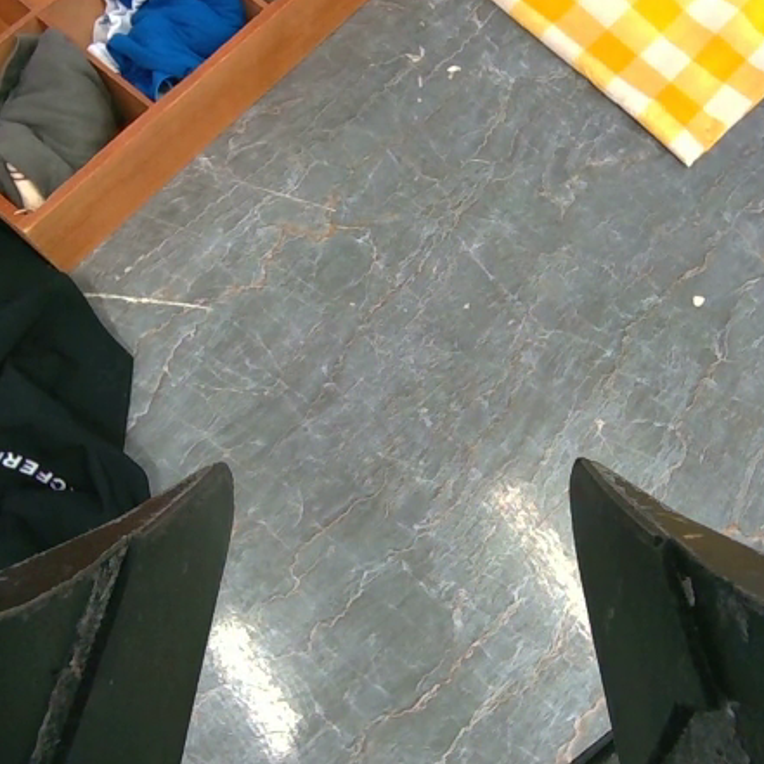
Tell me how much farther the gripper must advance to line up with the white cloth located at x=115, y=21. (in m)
Looking down the gripper's axis, the fingertips are behind the white cloth located at x=115, y=21 by 0.304 m.
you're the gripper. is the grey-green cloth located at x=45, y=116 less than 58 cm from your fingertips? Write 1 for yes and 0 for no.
1
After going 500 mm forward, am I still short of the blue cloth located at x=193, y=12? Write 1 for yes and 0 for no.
0
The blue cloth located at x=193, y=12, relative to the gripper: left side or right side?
Relative to the gripper, the blue cloth located at x=193, y=12 is on the left.
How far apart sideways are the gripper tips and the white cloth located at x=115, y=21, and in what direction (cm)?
To line the gripper up with the white cloth located at x=115, y=21, it needs to move 15.5 cm to the left.
